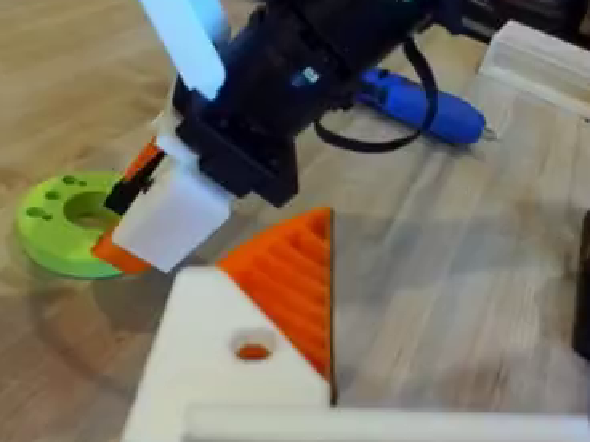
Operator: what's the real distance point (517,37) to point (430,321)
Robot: About 0.533 meters, straight-line.
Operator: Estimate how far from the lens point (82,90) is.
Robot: Somewhere near 0.530 meters.
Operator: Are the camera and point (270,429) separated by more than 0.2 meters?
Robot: No
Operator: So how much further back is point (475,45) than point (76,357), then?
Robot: Point (475,45) is farther by 0.548 meters.
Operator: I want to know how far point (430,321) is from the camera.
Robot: About 0.395 meters.
